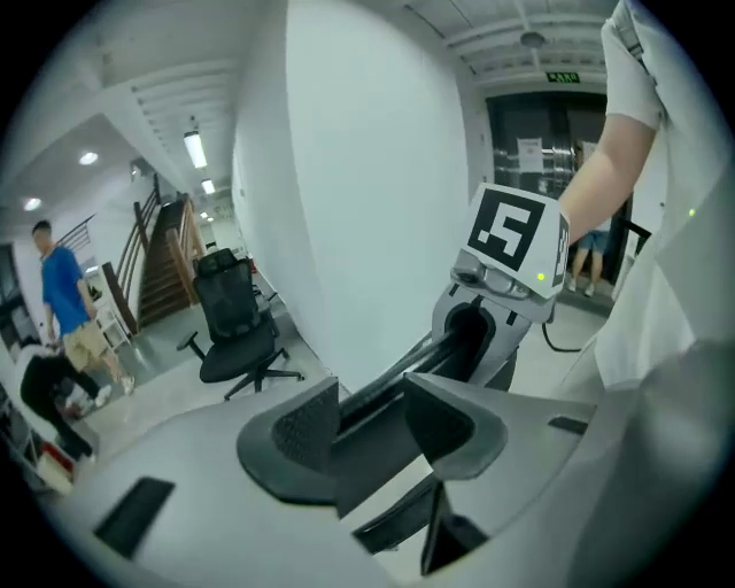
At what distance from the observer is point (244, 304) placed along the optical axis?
119.8cm

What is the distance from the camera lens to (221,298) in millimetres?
1092

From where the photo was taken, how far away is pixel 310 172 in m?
0.482

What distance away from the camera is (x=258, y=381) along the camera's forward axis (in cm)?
104.2

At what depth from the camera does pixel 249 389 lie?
109.9 centimetres

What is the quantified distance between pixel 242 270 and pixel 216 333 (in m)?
0.535

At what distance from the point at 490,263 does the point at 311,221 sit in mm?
591

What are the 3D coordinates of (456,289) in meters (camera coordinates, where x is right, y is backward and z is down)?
(0.092, -0.171, -0.001)

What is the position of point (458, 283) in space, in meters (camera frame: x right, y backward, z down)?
(0.092, -0.167, -0.008)

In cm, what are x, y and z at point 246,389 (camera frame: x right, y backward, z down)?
(-98.2, -109.9, 78.8)

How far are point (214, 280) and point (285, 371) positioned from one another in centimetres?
89.7

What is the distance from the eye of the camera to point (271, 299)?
5.819 feet

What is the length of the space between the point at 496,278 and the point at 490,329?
1.79 inches

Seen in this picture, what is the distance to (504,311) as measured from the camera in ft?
0.415

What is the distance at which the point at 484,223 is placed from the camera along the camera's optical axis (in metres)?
0.126

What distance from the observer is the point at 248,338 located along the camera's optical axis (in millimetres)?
1046

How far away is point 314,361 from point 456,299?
4.671ft
